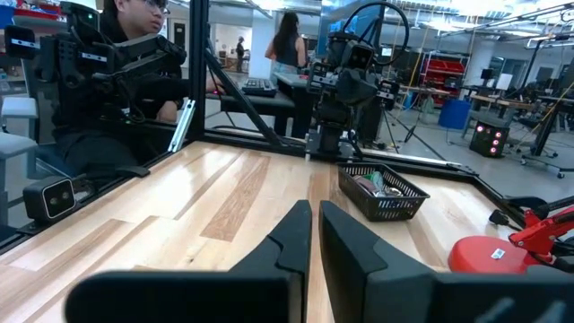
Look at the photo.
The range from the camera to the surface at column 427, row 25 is 14.8 ft.
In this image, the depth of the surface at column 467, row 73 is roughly 15.4 ft.
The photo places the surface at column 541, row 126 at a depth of 13.9 ft.
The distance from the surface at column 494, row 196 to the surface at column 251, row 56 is 12.9 ft.
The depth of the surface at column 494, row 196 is 2.1 ft.
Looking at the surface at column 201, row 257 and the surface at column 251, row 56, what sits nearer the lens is the surface at column 201, row 257.
